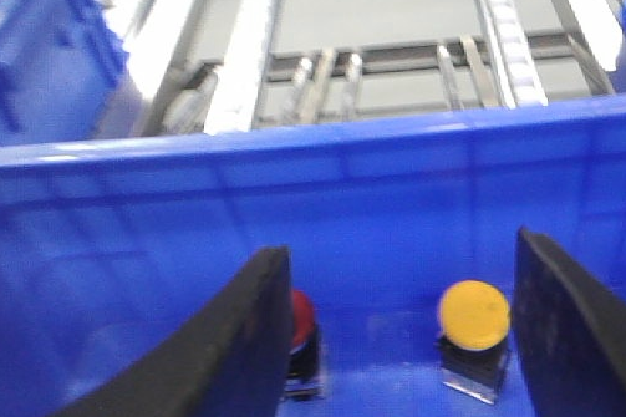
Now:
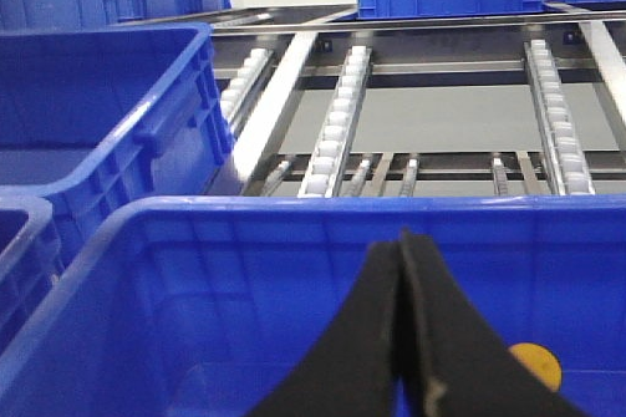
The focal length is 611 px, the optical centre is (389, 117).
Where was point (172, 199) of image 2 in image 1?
[16, 152]
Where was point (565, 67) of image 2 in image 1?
out of view
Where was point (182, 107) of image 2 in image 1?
[46, 24]
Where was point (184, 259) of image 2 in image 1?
[49, 221]
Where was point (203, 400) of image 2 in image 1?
[107, 368]
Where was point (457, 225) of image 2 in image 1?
[379, 155]
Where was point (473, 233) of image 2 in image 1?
[400, 162]
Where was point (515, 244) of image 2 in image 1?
[451, 170]
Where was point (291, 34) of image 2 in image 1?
out of view
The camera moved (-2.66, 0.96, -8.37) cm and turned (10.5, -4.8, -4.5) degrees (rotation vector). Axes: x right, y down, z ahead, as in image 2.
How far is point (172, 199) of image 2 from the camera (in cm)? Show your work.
Same point in image 1: (16, 152)
Lens distortion: small
Without the rotation = (16, 152) rotated by (-10.5, 4.8, 4.5) degrees = (70, 235)
Parallax in x = 70 − 172 = -102 px
Pixels from centre = 70 − 389 = -319 px
Depth = (focal length × move right − pixels from centre × move ahead) / parallax = (611 × (-2.66) − (-319) × (-8.37)) / (-102) = (-1625.26 − 2670.03) / (-102) = -4295.29 / (-102) = 42.1 cm
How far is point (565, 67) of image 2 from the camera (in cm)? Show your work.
Same point in image 1: out of view, so can't triangulate
Depth ≈ 105.0 cm
